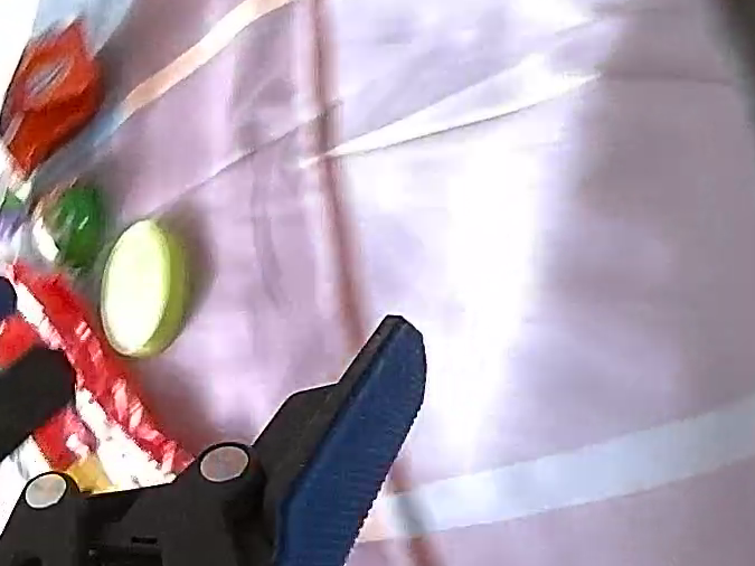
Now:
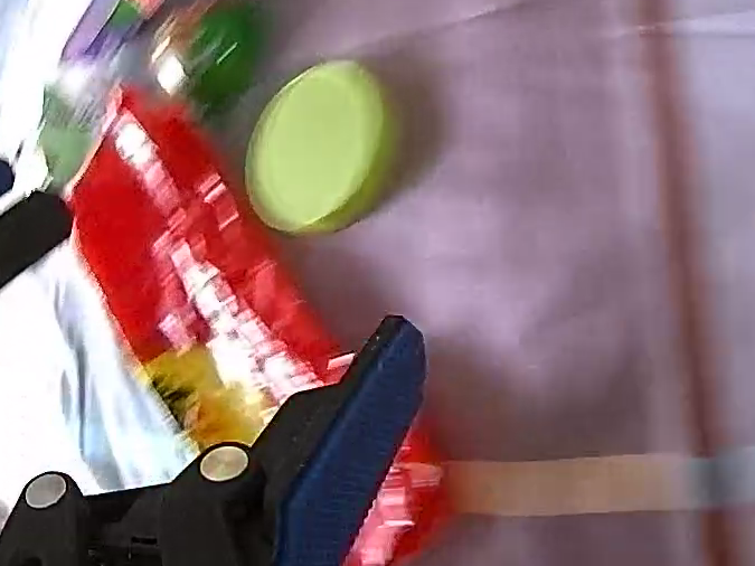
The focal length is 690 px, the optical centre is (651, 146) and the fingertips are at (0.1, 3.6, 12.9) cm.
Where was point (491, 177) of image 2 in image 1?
[241, 293]
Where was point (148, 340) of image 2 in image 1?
[61, 456]
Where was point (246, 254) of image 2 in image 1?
[108, 378]
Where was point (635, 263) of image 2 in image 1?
[327, 346]
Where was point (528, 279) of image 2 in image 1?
[269, 368]
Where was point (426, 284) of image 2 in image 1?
[214, 381]
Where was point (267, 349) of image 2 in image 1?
[130, 447]
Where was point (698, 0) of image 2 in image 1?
[355, 124]
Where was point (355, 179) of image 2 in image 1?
[162, 310]
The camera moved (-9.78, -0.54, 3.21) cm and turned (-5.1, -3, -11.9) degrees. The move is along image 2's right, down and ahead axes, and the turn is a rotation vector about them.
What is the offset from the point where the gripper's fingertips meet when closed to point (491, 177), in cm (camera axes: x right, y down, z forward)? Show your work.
Same point in image 1: (241, 293)
Lens distortion: too large to triangulate
Estimated depth ≈ 19.3 cm
Right of the camera = (x − centre x) × depth / focal length = (491 − 651) × 19.3 / 690 = -4.5 cm
Down from the camera = (y − centre y) × depth / focal length = (177 − 146) × 19.3 / 690 = 0.9 cm
Offset = (right, down, depth) − fingertips = (-4.5, 0.9, 19.3) − (0.1, 3.6, 12.9) = (-4.6, -2.7, 6.4) cm
If I closed now, would that point be between the fingertips? no
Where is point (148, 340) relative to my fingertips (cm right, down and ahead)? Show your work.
Same point in image 1: (61, 456)
Lens distortion: too large to triangulate
Estimated depth ≈ 19.2 cm
Right of the camera ≈ -18.1 cm
Down from the camera ≈ 7.0 cm
Offset = (right, down, depth) − fingertips = (-18.1, 7.0, 19.2) − (0.1, 3.6, 12.9) = (-18.2, 3.4, 6.3) cm
If I closed now, would that point be between the fingertips? no
